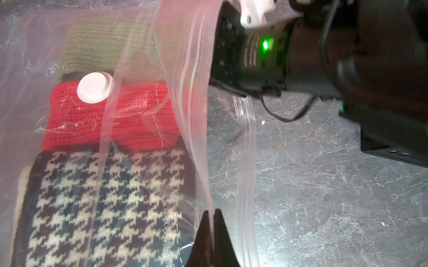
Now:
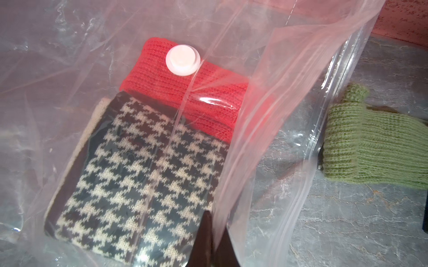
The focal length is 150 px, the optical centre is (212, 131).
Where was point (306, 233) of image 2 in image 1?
[261, 183]
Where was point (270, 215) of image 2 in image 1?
[225, 177]
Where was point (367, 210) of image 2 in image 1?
[311, 148]
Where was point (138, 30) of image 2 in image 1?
[65, 42]
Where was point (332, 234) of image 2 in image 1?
[284, 177]
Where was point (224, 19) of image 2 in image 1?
[150, 11]
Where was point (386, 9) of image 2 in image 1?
out of view
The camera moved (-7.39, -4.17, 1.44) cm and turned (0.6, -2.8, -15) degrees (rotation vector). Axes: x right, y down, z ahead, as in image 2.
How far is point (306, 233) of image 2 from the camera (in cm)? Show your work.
Match in image 1: (261, 183)
Lens distortion: small, but non-square pixels can throw off triangulation
Depth ≈ 22.4 cm
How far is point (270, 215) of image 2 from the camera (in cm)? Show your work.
Match in image 1: (225, 177)
Lens distortion: small, but non-square pixels can throw off triangulation
Depth ≈ 22.7 cm
